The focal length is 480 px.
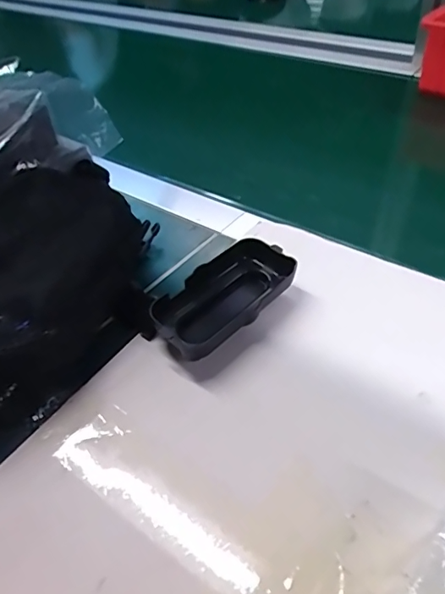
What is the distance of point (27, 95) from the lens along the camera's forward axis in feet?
1.305

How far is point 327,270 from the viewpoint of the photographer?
0.361 metres

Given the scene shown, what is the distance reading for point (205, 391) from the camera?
308 mm

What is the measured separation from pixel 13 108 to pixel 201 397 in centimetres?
28.6

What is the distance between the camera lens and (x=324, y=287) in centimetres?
35.4

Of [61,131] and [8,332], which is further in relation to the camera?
[61,131]

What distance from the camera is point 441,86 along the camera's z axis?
0.584 m

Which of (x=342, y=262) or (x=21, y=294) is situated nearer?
(x=21, y=294)

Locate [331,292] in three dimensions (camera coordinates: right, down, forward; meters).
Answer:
(0.080, -0.003, 0.350)

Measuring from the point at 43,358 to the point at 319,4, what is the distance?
115.1cm

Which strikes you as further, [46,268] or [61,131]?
[61,131]

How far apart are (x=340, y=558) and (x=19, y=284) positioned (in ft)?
0.786

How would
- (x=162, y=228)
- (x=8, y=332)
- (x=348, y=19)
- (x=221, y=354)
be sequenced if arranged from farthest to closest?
(x=348, y=19)
(x=162, y=228)
(x=221, y=354)
(x=8, y=332)

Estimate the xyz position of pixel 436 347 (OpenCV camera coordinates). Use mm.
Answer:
(141, 33, 315)

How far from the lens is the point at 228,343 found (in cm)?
32.3

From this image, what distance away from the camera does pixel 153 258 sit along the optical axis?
409mm

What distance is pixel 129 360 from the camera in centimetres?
32.6

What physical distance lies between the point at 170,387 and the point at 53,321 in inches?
3.37

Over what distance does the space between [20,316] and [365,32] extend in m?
1.269

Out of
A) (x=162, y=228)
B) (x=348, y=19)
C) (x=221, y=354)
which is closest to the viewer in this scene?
(x=221, y=354)

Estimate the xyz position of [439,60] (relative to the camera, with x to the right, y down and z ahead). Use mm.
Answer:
(259, -282, 567)

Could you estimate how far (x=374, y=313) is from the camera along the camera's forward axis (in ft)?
1.109

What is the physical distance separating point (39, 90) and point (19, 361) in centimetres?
24.3
